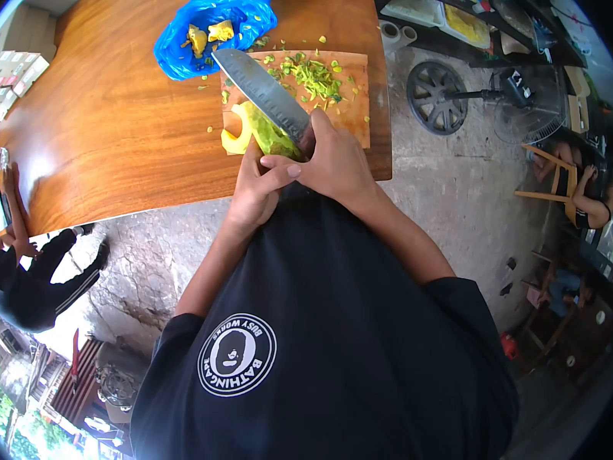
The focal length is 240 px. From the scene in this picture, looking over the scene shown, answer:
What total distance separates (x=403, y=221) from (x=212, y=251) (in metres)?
0.274

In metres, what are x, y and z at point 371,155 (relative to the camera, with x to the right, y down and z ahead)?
(0.181, -0.202, 0.608)

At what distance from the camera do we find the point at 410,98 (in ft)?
3.982

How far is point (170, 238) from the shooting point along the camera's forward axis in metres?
1.485

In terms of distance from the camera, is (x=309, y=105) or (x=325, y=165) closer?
(x=325, y=165)

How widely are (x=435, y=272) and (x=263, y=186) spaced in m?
0.266

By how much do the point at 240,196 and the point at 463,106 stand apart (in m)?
1.784

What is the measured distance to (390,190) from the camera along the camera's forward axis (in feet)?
4.718

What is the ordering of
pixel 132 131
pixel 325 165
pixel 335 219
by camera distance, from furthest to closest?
pixel 132 131, pixel 335 219, pixel 325 165

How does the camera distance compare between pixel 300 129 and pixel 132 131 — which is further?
pixel 132 131

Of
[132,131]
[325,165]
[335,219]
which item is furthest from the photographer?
[132,131]

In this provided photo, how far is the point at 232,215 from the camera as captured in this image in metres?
0.289

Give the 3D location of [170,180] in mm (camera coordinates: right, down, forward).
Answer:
(-370, -135, 558)

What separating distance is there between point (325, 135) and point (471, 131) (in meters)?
1.762

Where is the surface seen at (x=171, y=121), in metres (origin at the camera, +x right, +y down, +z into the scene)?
(-0.345, -0.282, 0.492)

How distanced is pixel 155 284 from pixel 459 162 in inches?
101.86

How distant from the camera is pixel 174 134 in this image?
1.660 ft

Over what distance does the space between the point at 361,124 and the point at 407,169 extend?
3.361 feet

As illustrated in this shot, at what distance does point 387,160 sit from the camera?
61.3 centimetres

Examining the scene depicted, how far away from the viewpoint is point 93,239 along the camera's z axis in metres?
1.403

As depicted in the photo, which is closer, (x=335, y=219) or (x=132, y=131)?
(x=335, y=219)

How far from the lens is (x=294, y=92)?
48.5 cm

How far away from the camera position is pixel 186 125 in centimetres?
50.3
